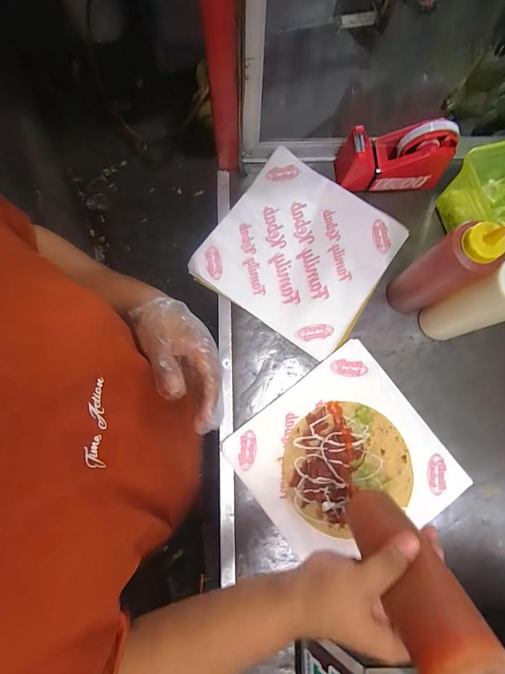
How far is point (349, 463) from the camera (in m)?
0.454
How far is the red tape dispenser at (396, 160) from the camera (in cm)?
51.0
